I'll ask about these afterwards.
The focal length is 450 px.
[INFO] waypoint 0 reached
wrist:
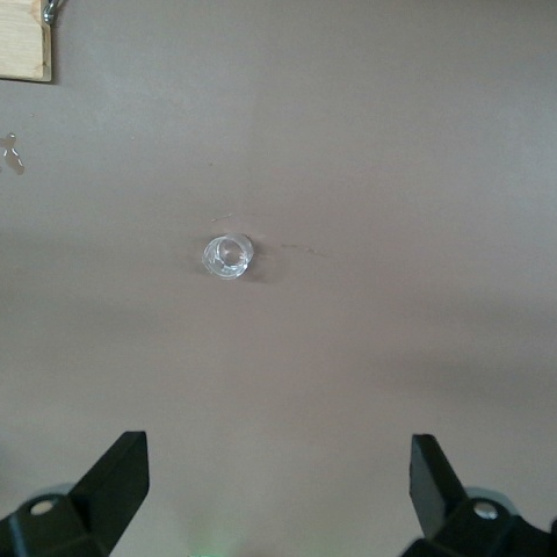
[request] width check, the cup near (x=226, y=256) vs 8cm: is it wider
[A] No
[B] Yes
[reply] A
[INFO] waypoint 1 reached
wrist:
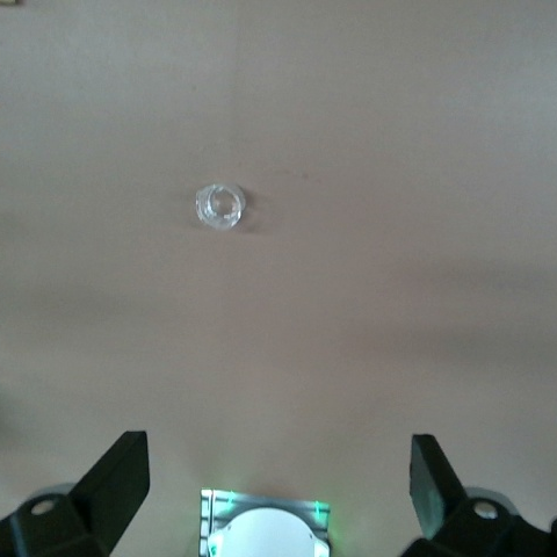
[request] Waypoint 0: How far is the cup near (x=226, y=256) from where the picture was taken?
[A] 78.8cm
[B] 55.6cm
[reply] B
